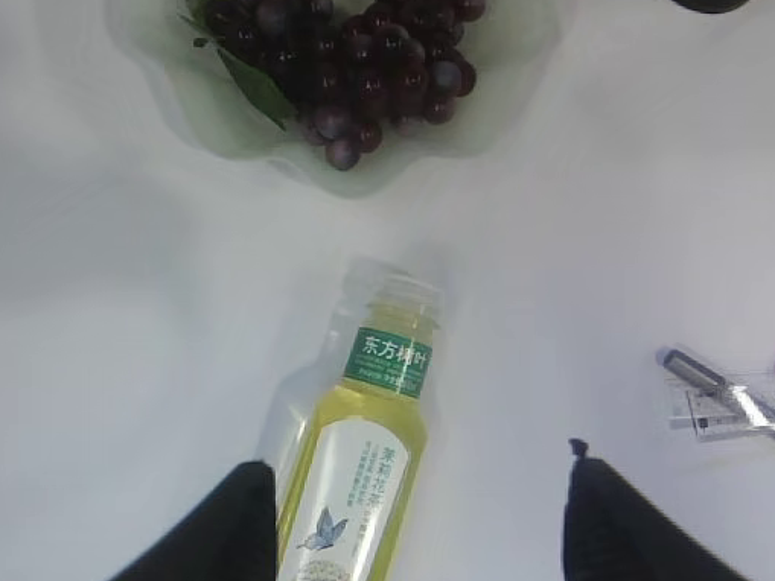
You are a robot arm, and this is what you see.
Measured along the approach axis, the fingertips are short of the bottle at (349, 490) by 19.6 cm.
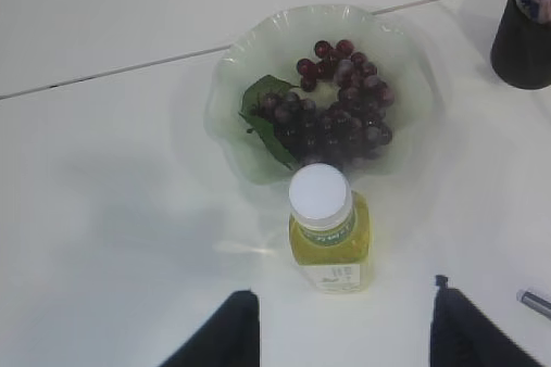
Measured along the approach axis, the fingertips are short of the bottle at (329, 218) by 20.1 cm.
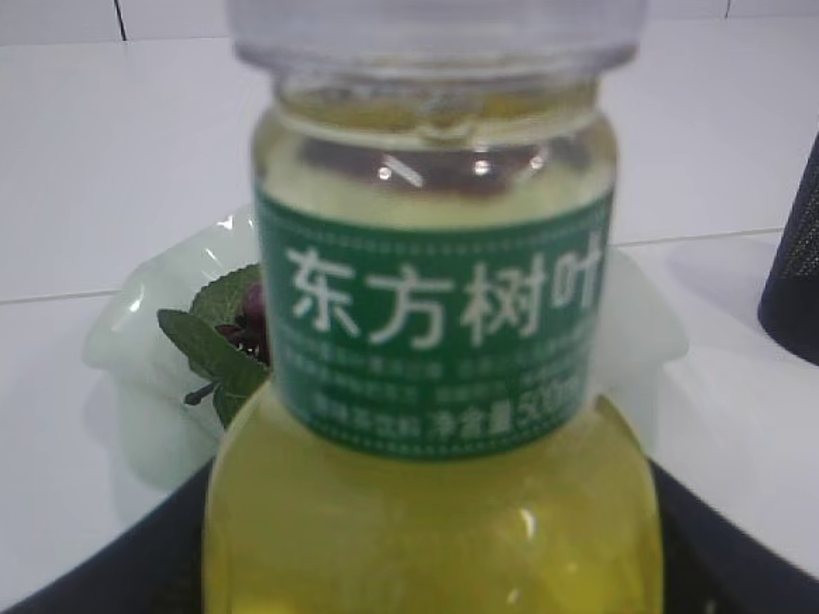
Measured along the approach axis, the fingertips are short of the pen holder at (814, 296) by 19.8 cm.
